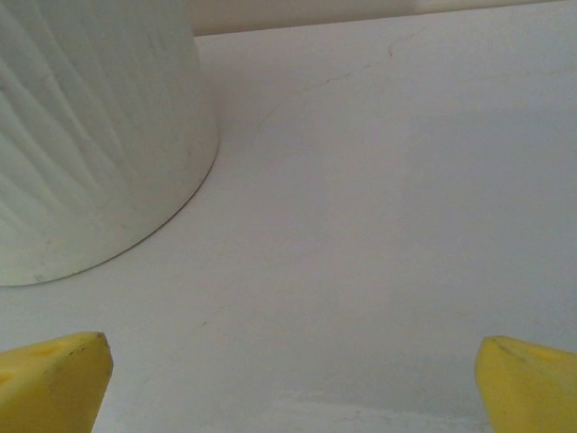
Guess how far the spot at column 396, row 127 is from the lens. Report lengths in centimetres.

26.3 centimeters

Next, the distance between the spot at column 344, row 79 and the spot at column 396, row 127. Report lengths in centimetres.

8.1 centimeters

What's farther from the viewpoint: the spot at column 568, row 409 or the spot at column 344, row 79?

The spot at column 344, row 79

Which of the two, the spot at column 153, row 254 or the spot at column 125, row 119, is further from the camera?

The spot at column 153, row 254

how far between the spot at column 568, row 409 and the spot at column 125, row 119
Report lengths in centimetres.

18.8 centimeters

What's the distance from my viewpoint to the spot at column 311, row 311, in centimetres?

18.0 centimeters

